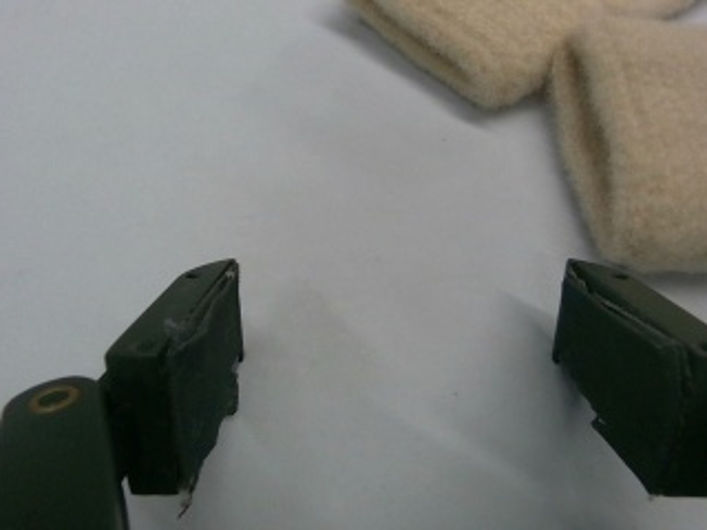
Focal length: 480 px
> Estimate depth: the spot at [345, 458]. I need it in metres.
0.100 m
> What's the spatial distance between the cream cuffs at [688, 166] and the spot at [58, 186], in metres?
0.155 m
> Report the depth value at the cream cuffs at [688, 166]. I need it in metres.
0.102 m
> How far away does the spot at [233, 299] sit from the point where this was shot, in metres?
0.087 m
